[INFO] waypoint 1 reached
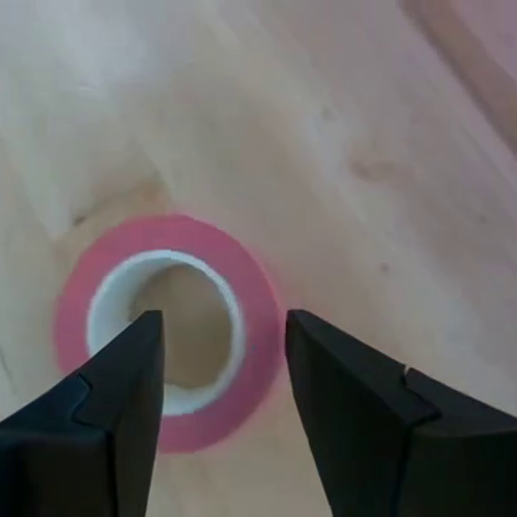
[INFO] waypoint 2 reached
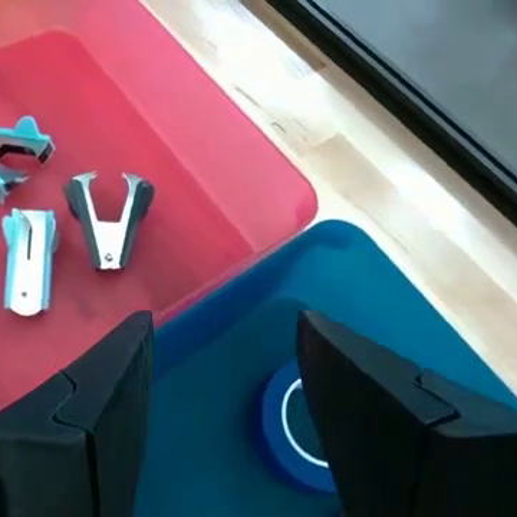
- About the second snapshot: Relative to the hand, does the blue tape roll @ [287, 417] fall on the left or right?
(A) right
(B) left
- (A) right
